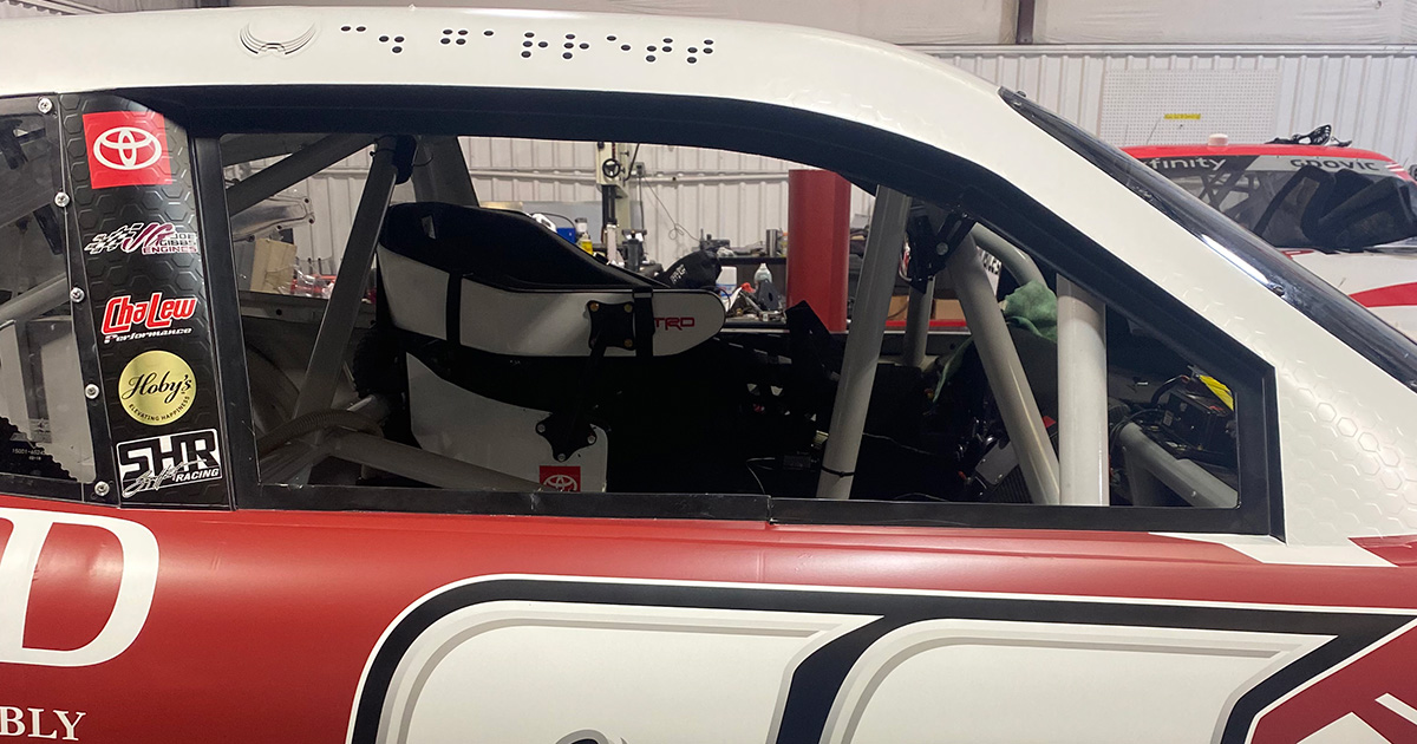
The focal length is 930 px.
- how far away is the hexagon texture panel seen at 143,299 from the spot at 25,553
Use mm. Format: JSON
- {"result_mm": 261}
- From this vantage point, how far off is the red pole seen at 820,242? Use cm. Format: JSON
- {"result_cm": 383.5}
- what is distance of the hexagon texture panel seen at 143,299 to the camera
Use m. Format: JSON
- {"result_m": 0.881}
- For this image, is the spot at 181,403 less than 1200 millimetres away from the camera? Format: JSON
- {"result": true}
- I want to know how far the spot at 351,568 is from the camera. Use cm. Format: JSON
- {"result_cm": 86.2}
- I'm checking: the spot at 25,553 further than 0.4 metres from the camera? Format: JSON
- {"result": true}
